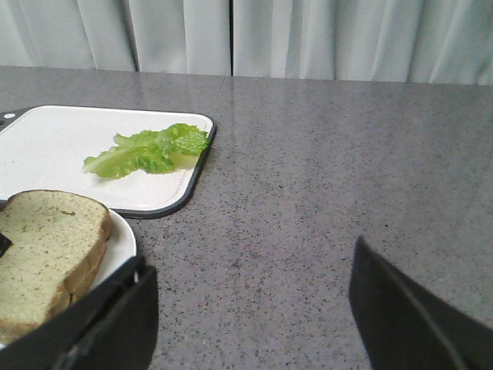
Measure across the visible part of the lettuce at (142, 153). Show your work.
Physical span ≈ 15.2 cm
Edge pixels: (84, 164), (208, 141)
Apparent span = √((208 − 84)² + (164 − 141)²) = 126 px
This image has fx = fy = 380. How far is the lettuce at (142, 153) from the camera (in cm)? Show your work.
Distance from the camera = focal length × physical span / apparent span = 380 × 15.2 / 126 = 45.8 cm
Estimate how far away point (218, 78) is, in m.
0.750
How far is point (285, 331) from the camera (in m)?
0.305
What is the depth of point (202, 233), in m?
0.397
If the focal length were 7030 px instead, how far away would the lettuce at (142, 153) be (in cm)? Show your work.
Distance from the camera = focal length × physical span / apparent span = 7030 × 15.2 / 126 = 848.1 cm
